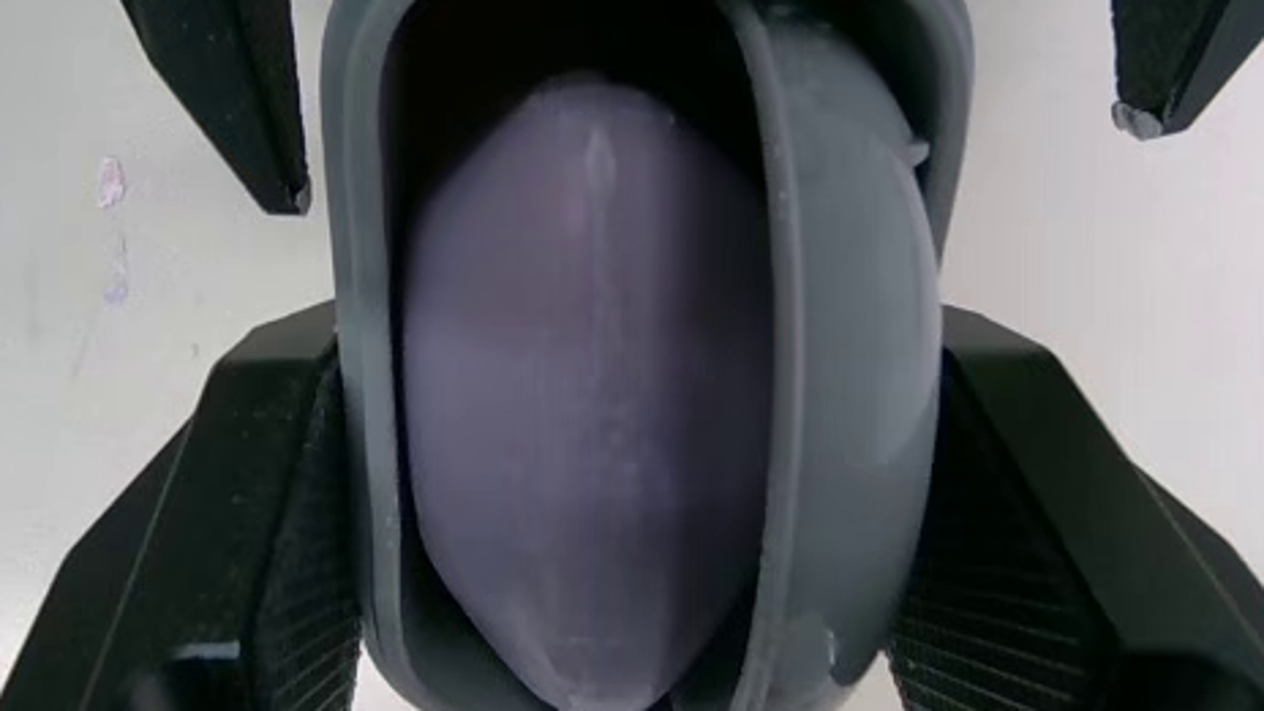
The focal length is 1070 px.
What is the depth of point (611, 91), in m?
0.06
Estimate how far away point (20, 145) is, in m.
0.14
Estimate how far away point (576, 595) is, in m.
0.06
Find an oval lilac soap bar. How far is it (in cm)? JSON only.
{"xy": [589, 325], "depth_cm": 6.0}
